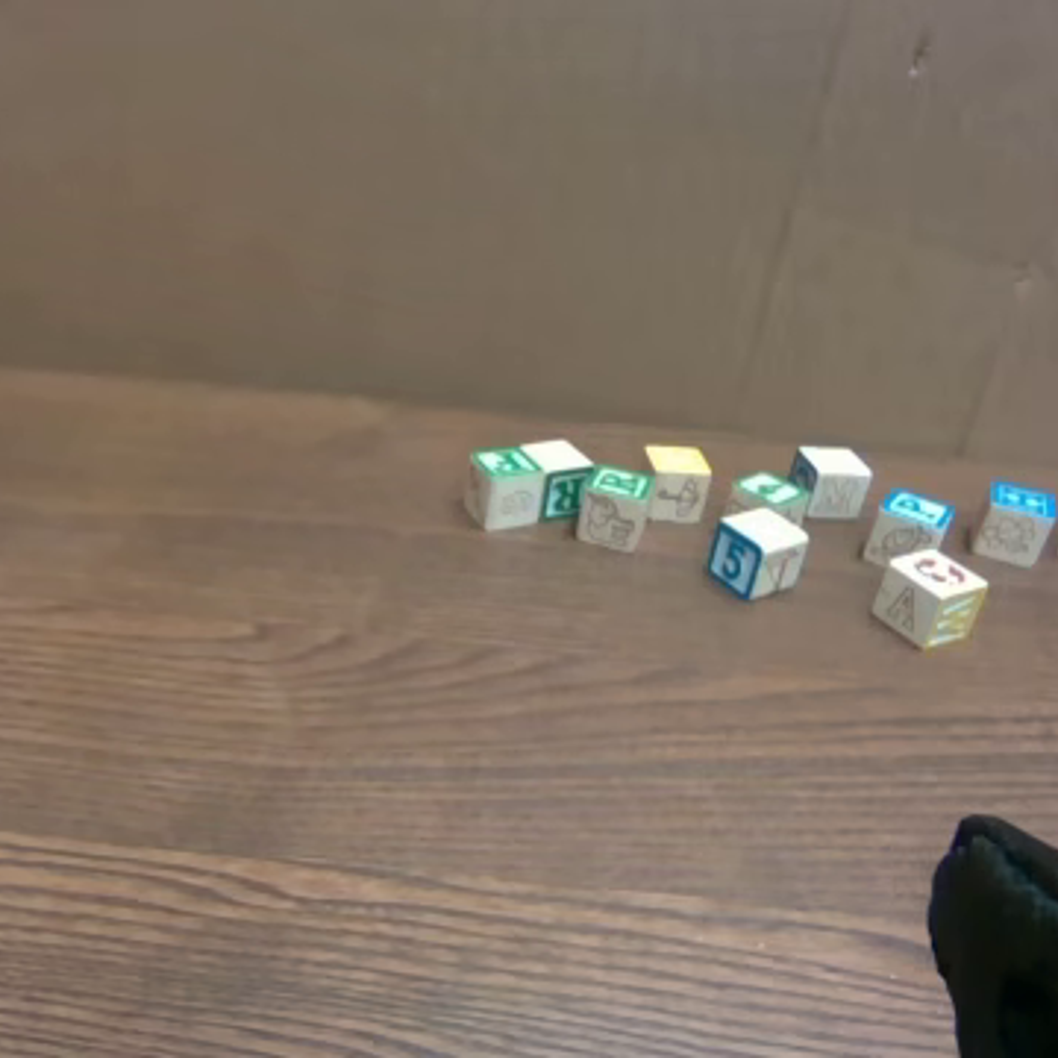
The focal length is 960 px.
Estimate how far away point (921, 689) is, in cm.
40.1
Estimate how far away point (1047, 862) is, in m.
0.079
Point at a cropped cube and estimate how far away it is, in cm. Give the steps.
Position in the image: (756, 559)
Edge pixels: (714, 540), (800, 569)
Size in the image = √((800 − 714)² + (569 − 540)²) = 91 px
Physical size ≈ 4.2 cm
Distance = focal length × physical size / size in the image = 960 × 4.2 / 91 = 44.3 cm
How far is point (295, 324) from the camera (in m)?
0.625
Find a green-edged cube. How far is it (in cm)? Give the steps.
Position in the image: (612, 518)
Edge pixels: (607, 545), (622, 470)
Size in the image = √((622 − 607)² + (545 − 470)²) = 76 px
Physical size ≈ 3.8 cm
Distance = focal length × physical size / size in the image = 960 × 3.8 / 76 = 48.0 cm
